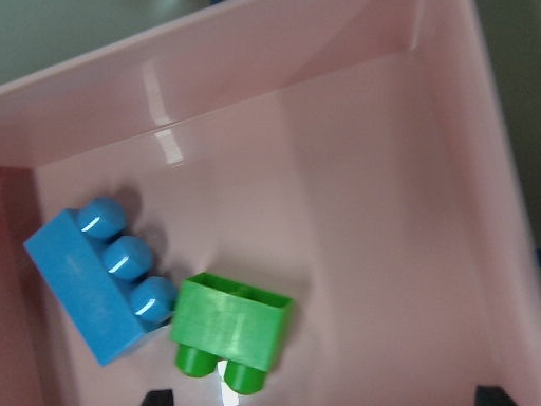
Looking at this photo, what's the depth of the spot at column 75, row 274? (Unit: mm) 309 mm
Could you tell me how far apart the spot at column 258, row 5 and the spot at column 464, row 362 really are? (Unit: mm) 223 mm
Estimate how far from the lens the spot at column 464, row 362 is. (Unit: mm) 280 mm
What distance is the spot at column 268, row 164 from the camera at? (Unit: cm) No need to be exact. 31 cm
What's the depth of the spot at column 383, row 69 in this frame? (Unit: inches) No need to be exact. 12 in
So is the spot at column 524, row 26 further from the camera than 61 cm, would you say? no
